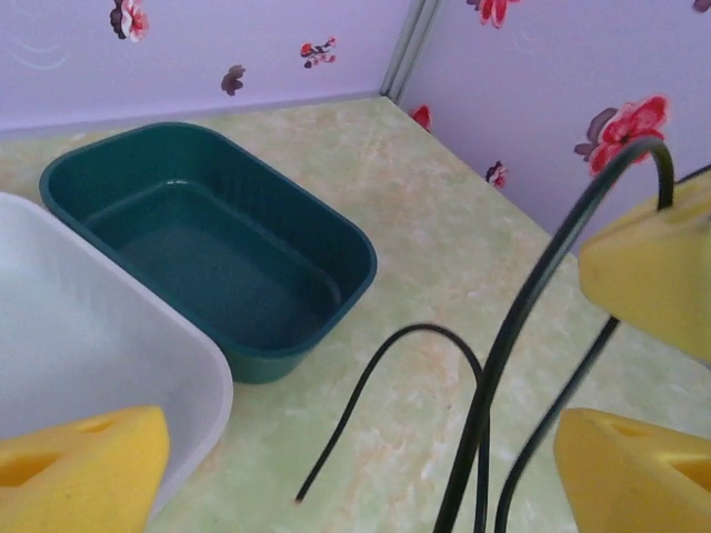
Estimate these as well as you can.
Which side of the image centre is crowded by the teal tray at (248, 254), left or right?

left

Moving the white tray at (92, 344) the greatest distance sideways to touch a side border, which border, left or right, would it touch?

right

